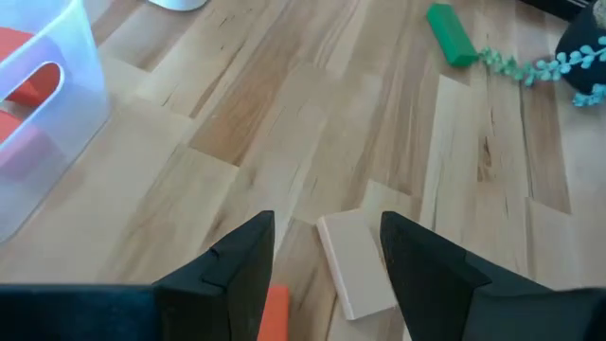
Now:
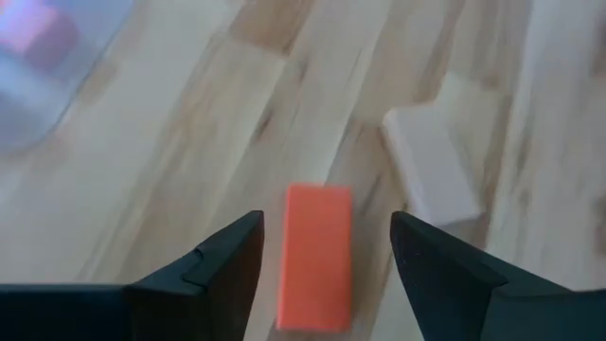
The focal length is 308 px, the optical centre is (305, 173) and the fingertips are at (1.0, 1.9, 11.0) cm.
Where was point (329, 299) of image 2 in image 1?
out of view
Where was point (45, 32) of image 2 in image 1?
[26, 147]
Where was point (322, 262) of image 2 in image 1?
out of view
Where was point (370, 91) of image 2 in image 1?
[308, 197]
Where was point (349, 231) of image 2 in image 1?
[286, 325]
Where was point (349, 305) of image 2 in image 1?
out of view
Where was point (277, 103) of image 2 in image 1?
[229, 209]
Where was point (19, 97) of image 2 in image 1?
out of view
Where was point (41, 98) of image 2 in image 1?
[11, 205]
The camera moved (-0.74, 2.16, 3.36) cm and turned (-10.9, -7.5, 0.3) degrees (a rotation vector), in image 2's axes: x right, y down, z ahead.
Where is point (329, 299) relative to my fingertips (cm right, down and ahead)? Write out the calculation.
Match in image 1: out of view, so can't triangulate
Depth ≈ 12.7 cm
Right of the camera = (x - centre x) × depth / focal length = (329 - 305) × 12.7 / 308 = 1.0 cm
Down from the camera = (y - centre y) × depth / focal length = (299 - 173) × 12.7 / 308 = 5.2 cm
Offset = (right, down, depth) - fingertips = (1.0, 5.2, 12.7) - (1.0, 1.9, 11.0) = (0.0, 3.3, 1.7) cm
Between the fingers? no
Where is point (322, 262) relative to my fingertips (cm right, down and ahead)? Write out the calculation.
Match in image 1: out of view, so can't triangulate
Depth ≈ 13.0 cm
Right of the camera = (x - centre x) × depth / focal length = (322 - 305) × 13.0 / 308 = 0.7 cm
Down from the camera = (y - centre y) × depth / focal length = (262 - 173) × 13.0 / 308 = 3.8 cm
Offset = (right, down, depth) - fingertips = (0.7, 3.8, 13.0) - (1.0, 1.9, 11.0) = (-0.3, 1.9, 2.0) cm
Between the fingers? no
